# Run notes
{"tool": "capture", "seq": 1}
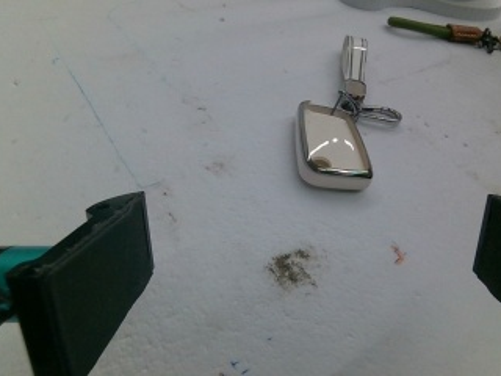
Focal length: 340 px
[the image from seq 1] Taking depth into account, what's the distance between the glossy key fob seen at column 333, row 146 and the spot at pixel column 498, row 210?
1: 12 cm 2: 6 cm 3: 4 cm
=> 1
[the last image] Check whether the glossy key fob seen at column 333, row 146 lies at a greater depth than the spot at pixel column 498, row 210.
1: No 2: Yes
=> 2
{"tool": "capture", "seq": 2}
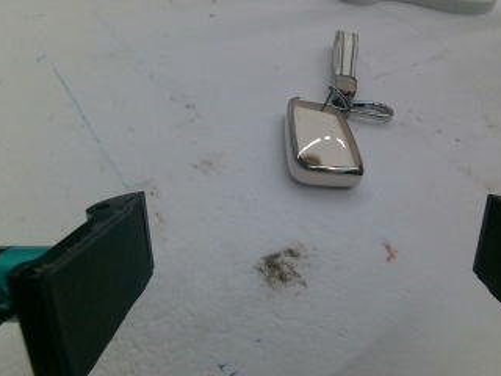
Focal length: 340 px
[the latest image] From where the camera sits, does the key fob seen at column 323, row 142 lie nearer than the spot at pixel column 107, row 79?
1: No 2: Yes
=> 2
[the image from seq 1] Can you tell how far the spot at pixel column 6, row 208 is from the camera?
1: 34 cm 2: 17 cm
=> 2
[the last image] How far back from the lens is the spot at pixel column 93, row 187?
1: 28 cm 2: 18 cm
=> 2
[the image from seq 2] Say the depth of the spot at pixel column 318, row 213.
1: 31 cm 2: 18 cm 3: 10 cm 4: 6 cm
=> 2
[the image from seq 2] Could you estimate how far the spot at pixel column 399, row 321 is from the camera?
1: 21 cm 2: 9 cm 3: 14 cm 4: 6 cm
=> 3
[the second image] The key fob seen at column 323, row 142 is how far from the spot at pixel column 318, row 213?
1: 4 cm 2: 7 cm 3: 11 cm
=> 1
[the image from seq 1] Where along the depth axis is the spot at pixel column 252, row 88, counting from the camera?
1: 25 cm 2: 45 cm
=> 1
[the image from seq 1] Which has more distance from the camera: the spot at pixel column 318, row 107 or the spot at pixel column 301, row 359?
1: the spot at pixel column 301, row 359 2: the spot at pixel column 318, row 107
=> 2
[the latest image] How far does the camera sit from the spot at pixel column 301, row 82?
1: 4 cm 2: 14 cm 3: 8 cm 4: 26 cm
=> 4
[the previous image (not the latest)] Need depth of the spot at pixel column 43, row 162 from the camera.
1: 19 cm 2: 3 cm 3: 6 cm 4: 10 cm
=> 1
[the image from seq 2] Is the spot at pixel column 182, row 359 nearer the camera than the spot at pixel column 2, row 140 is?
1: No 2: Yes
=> 2
